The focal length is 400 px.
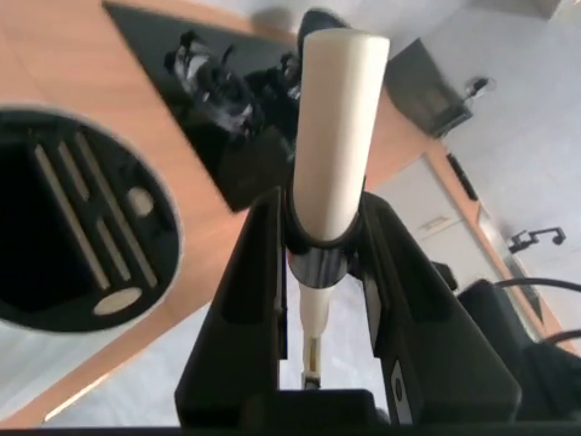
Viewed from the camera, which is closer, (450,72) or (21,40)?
(21,40)

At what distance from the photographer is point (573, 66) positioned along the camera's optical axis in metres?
1.71

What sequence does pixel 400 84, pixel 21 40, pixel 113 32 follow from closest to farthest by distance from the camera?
pixel 21 40
pixel 113 32
pixel 400 84

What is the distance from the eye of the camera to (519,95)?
1.83 metres

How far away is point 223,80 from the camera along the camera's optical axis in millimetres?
686

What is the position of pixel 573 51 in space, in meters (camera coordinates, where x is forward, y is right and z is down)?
(1.692, 1.226, -0.723)

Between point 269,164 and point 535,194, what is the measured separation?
1.74 metres

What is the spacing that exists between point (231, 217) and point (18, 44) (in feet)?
1.06

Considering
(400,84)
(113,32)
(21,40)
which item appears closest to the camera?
(21,40)

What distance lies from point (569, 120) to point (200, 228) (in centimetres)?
193.2

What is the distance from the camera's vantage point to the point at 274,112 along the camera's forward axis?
0.82 metres

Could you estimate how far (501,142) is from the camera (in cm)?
192.1

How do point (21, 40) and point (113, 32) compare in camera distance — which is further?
point (113, 32)

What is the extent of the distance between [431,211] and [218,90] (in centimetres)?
127.5

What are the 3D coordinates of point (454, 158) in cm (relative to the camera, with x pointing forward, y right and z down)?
(189.4, 78.8, -28.9)

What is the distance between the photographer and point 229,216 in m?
0.57

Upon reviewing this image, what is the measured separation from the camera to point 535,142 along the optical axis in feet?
6.11

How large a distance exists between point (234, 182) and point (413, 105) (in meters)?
1.26

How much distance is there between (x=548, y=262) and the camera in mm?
1989

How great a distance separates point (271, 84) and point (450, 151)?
1.39 metres

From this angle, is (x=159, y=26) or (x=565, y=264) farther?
(x=565, y=264)

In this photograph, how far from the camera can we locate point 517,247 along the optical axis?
1.99 metres

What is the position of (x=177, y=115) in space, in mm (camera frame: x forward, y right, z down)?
(585, -170, -152)
